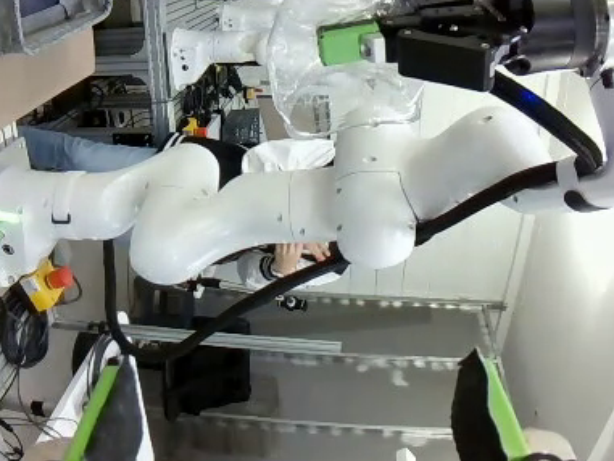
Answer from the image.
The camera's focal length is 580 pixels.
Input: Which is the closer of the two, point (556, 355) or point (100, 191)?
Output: point (100, 191)
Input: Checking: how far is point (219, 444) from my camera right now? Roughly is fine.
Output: roughly 3.4 m
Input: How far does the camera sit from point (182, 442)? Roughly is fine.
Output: roughly 3.4 m
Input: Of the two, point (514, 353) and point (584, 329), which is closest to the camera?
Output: point (584, 329)
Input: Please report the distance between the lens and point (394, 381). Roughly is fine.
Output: roughly 3.9 m
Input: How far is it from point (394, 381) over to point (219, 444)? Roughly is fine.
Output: roughly 1.3 m
